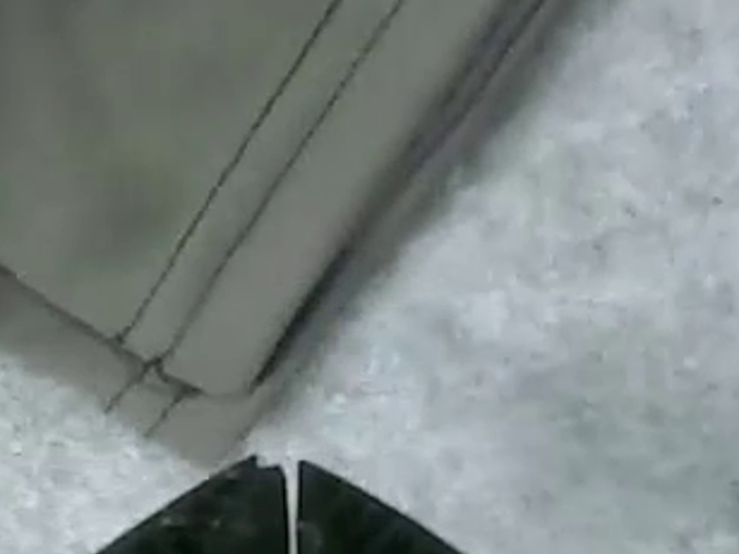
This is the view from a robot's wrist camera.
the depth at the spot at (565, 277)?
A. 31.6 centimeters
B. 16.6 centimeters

B

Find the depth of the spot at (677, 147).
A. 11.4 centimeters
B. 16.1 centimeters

B

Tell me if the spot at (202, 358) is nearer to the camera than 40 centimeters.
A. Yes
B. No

A

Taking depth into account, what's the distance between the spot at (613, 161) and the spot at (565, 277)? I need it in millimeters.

18 millimeters

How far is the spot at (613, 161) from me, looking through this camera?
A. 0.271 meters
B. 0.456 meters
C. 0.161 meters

C

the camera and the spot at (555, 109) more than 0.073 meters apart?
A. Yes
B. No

A

